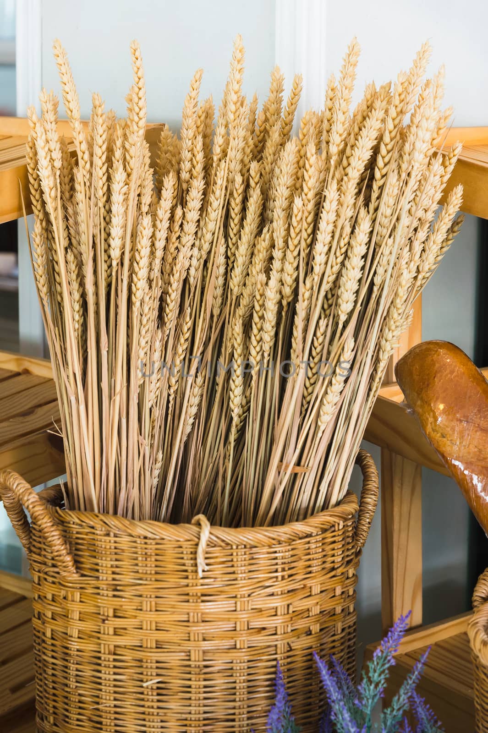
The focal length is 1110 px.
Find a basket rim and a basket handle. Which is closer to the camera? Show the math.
Basket rim: pixel (214, 533), depth ≈ 103.3 cm
Basket handle: pixel (366, 498), depth ≈ 116.4 cm
Depths: 103.3 < 116.4
Closer to the camera: basket rim
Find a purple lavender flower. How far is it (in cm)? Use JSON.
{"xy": [380, 667], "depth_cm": 102.1}
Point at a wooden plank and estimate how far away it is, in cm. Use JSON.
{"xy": [400, 539], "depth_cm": 138.0}
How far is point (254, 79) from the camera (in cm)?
134.5
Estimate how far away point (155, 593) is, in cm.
104.9
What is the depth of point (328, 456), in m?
1.110
